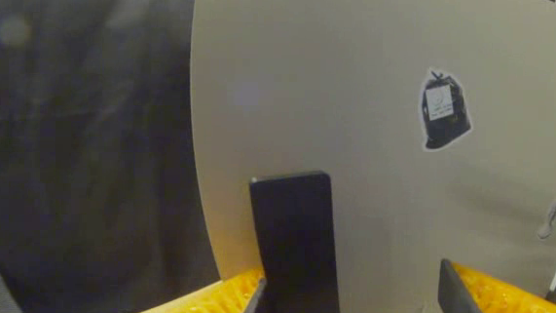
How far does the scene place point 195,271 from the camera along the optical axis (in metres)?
1.00

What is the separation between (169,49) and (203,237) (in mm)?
674

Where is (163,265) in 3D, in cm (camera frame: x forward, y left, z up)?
(91.5, 38.6, -38.3)

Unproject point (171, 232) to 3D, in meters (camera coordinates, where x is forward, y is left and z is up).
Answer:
(0.942, 0.345, -0.265)

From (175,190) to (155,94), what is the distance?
32.7cm

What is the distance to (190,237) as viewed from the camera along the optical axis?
0.99 m

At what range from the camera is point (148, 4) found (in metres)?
0.80

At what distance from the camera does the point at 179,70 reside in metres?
0.92

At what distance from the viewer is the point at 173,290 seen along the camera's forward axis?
0.93 metres

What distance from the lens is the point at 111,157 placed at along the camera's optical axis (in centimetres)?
79.9

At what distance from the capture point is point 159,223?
0.91m

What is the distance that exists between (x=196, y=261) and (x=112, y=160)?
1.512 feet

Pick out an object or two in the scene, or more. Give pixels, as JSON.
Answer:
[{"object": "small dark sticker", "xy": [444, 111]}, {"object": "shoe cabinet door", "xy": [367, 31]}]

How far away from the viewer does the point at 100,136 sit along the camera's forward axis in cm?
77.0

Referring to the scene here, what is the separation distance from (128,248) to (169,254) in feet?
0.48
